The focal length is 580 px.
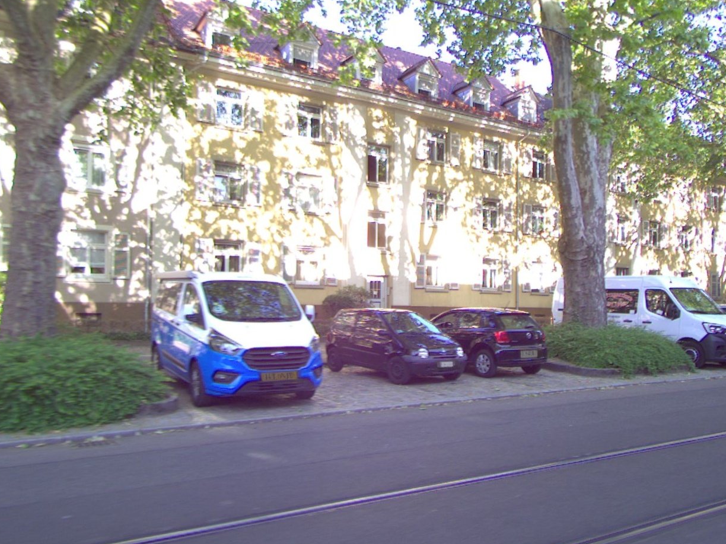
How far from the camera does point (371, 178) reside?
2617cm

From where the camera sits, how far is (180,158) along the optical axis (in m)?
21.7

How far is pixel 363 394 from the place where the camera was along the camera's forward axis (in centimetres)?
967

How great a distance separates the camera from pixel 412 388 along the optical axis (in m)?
10.4

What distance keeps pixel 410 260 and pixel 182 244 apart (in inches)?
411

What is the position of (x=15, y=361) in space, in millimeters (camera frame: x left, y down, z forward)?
(4592, 1132, 7622)

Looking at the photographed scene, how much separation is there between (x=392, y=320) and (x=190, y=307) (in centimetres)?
533

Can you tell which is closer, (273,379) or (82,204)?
(273,379)

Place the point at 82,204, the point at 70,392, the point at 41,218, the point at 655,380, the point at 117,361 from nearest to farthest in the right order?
the point at 70,392
the point at 117,361
the point at 41,218
the point at 655,380
the point at 82,204

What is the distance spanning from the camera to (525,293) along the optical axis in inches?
1222

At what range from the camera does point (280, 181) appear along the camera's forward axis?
23.9 m

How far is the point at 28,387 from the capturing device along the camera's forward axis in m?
7.26

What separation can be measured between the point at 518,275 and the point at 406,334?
67.6 feet

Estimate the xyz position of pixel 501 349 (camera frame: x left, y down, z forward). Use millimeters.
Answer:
(-2950, 1594, 12442)

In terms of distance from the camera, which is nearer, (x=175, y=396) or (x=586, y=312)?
(x=175, y=396)

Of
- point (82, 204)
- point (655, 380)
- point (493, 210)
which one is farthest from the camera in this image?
point (493, 210)

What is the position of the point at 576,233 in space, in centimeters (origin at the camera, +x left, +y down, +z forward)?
(-529, -91, 1456)

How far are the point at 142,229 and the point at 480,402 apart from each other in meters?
15.5

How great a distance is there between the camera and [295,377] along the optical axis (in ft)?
27.9

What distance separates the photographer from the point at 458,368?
40.5 feet

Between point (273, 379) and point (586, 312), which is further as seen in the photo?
point (586, 312)

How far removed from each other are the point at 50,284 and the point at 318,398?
14.8ft

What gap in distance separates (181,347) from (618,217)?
1268 inches
